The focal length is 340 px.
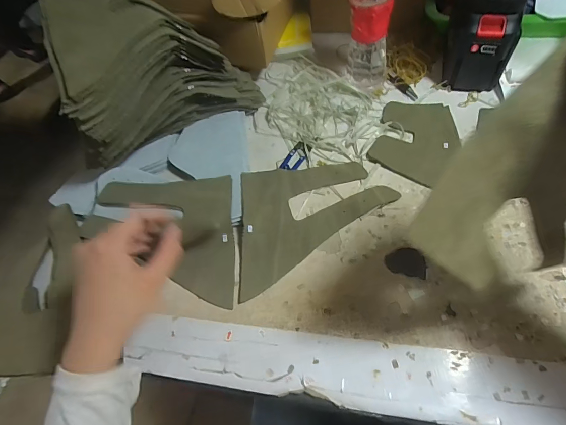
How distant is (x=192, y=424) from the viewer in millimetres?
1097

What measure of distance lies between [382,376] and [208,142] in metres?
0.35

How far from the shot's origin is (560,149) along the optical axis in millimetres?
201

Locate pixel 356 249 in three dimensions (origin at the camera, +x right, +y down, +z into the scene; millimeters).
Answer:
(82, 41, 372)

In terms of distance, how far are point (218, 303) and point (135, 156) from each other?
24.1 cm

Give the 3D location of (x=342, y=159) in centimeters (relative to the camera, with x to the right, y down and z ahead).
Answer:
(7.9, -7.0, 43.9)

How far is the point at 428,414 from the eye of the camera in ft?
0.93

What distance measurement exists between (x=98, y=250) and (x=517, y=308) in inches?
14.87

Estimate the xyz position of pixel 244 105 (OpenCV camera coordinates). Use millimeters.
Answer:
(-52, -151, 484)

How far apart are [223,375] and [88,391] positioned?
11.1cm

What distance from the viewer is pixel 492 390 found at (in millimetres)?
283

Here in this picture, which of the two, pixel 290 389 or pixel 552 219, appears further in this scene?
pixel 290 389

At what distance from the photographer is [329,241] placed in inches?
15.05

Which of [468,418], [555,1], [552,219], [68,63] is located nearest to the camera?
[552,219]

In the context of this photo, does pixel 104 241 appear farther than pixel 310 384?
No

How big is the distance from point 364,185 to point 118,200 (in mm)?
302

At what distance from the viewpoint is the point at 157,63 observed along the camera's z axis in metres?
0.38

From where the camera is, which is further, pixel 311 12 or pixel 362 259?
pixel 311 12

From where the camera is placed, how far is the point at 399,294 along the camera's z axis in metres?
0.34

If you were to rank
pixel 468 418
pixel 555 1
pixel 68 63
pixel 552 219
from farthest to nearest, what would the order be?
pixel 555 1 > pixel 68 63 > pixel 468 418 > pixel 552 219

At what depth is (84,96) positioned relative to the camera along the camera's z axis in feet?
1.10

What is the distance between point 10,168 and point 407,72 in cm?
218.7

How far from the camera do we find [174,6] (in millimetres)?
442
